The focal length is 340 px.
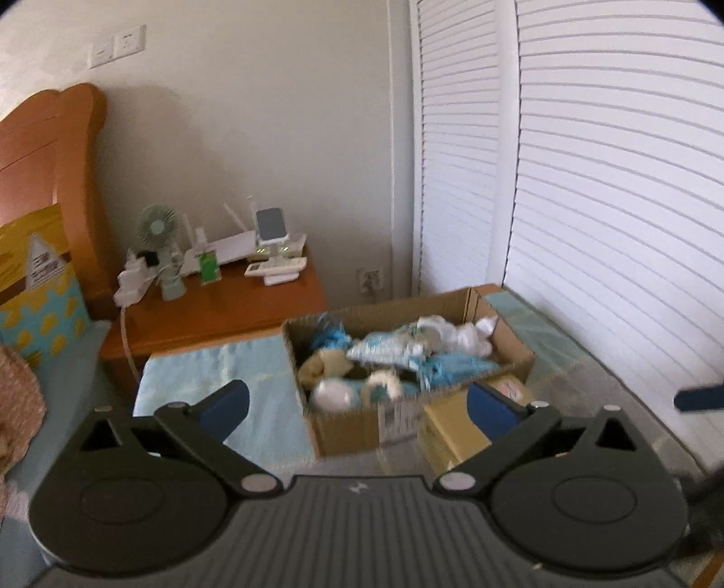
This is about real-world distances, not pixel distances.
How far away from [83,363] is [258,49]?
850 millimetres

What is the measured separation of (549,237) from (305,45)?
76.5 centimetres

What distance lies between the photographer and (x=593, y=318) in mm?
379

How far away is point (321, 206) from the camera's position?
92.8cm

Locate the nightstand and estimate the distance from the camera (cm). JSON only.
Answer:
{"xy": [217, 312], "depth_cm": 61.9}

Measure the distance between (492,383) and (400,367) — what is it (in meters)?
0.087

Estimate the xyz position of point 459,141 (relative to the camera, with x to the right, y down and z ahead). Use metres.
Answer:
(0.223, -0.359, 0.663)

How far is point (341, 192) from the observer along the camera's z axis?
0.923m

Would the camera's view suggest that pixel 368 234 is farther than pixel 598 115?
Yes

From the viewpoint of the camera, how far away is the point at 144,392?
35.5cm

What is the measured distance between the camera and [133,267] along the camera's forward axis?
0.667 m

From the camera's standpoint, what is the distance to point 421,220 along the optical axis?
37.36 inches

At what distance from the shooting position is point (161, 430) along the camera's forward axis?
76 mm

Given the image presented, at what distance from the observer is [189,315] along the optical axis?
2.004ft

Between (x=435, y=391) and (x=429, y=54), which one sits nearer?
(x=435, y=391)

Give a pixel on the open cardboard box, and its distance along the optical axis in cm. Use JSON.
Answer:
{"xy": [358, 430], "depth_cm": 26.8}

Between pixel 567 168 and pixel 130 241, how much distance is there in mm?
1017

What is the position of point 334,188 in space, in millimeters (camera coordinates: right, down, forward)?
(-70, -323, 912)
